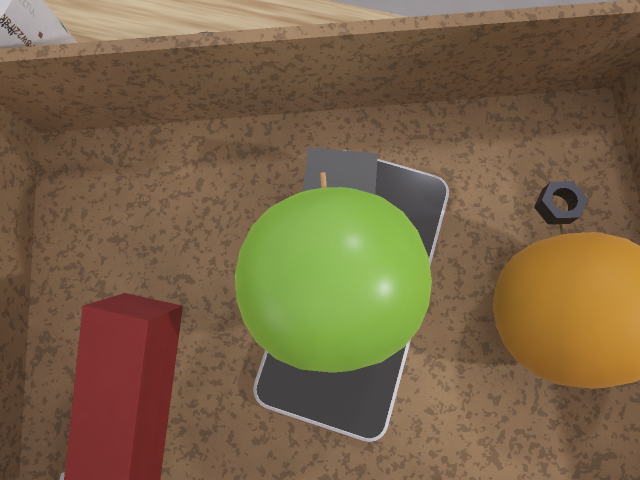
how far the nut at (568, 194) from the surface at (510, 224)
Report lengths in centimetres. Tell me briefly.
Around 4.8 cm, point to point.

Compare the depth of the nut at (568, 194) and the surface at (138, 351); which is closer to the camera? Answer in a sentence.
The surface at (138, 351) is closest.

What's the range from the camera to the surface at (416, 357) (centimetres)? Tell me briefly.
Looks like 25.8 cm.

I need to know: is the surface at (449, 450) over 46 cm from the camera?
no

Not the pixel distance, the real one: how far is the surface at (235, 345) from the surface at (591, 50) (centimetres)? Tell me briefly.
25.7 cm or so.

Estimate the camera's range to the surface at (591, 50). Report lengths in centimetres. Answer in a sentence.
It's 25.3 cm away.

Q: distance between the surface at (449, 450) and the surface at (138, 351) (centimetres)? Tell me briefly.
Somewhere around 17.0 cm.

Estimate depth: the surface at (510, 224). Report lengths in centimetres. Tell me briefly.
About 27.5 cm.

